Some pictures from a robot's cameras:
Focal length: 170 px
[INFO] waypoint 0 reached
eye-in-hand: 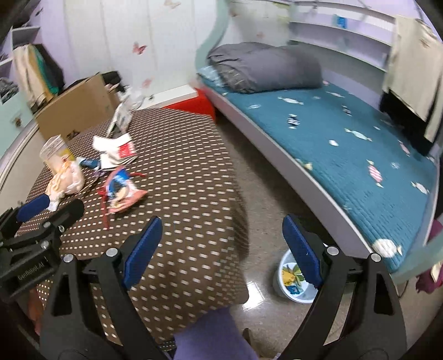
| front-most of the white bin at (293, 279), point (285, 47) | the white bin at (293, 279) |
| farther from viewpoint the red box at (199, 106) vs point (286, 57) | the red box at (199, 106) |
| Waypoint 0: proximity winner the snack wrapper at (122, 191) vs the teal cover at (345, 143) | the snack wrapper |
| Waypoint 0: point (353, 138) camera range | 705 millimetres |
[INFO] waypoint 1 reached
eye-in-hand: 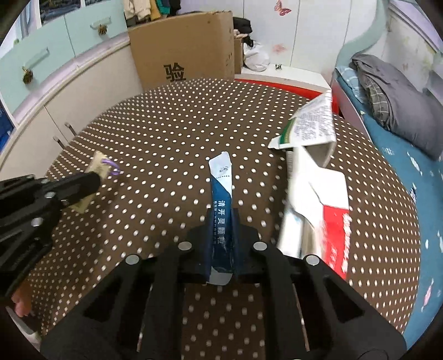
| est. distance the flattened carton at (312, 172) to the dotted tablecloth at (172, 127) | 170 millimetres |
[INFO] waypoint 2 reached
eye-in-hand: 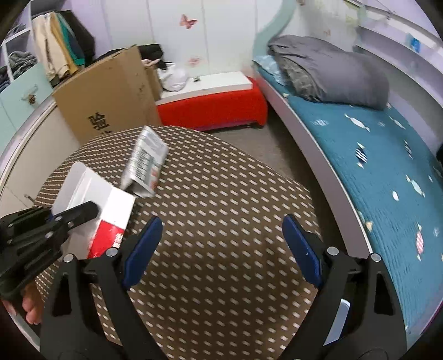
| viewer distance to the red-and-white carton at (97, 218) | 137 millimetres |
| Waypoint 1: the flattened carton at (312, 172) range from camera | 144 millimetres |
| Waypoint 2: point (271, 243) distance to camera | 155 millimetres |
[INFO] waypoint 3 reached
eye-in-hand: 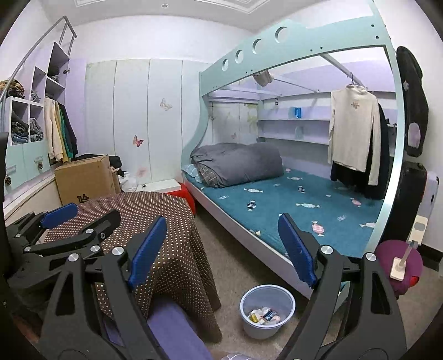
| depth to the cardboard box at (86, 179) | 929 millimetres |
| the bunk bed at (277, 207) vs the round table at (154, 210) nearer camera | the round table |
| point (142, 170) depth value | 1795 millimetres |
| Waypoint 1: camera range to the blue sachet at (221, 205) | 123 millimetres |
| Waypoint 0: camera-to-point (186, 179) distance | 231 millimetres |
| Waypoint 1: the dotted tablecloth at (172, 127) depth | 205 millimetres |
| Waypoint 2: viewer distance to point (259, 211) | 179 millimetres |
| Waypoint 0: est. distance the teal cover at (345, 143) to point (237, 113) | 645 millimetres |
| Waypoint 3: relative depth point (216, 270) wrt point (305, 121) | -627 millimetres |
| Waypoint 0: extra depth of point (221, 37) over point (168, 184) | 1037 millimetres |
